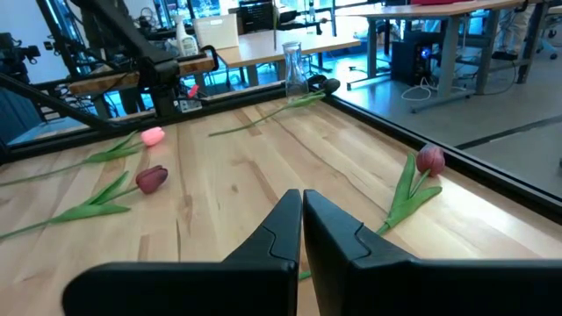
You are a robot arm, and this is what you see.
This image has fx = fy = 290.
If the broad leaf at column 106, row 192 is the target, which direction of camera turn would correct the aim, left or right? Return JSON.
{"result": "left"}
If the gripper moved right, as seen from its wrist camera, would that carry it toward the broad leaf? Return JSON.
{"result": "no"}
